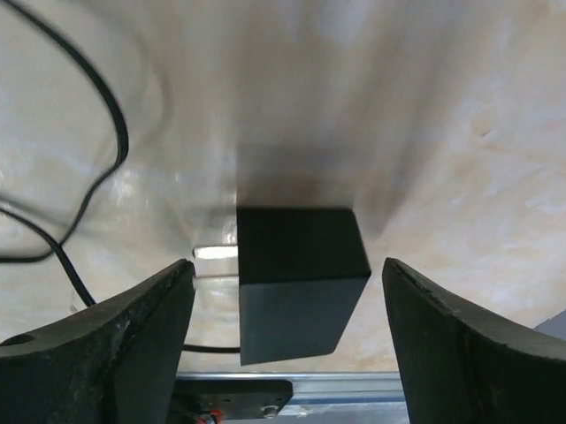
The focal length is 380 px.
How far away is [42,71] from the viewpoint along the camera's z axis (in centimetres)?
9.5

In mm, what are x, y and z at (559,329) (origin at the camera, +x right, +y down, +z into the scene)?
(194, 82, 257)

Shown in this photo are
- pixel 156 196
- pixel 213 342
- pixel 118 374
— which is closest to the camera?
pixel 118 374

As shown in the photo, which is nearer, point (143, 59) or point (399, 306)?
point (143, 59)

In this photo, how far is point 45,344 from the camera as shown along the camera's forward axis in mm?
74

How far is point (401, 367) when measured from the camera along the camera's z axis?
0.119 metres

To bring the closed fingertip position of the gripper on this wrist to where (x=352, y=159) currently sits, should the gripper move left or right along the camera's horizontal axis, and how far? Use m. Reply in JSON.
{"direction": "right", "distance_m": 0.020}

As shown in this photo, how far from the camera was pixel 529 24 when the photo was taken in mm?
94

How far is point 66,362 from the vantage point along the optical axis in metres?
0.067

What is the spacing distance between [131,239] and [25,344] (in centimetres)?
7.5

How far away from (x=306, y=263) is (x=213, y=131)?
5.0 cm

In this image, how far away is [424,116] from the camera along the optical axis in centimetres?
11.4

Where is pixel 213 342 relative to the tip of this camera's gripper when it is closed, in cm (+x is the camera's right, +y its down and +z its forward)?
(-4.3, 5.6, 7.8)

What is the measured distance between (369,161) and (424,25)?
0.045m

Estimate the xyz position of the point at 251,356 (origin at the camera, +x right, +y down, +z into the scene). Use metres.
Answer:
(-0.013, 0.061, 0.161)

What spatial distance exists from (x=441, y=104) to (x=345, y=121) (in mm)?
29

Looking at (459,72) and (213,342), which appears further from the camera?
(213,342)

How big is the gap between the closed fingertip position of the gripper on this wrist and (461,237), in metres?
0.078

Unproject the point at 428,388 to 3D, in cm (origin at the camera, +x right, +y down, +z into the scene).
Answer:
(3.7, 4.5, 9.6)

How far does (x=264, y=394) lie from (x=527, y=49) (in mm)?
272

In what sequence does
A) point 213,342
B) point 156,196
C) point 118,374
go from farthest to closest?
point 213,342 → point 156,196 → point 118,374

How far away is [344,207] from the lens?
143 millimetres

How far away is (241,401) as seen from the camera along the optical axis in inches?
11.56

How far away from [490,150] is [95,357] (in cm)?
12.8

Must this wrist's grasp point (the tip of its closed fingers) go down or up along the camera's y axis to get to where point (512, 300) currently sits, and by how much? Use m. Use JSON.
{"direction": "down", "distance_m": 0.031}

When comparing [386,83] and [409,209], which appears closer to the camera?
[386,83]

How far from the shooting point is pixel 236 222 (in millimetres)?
145
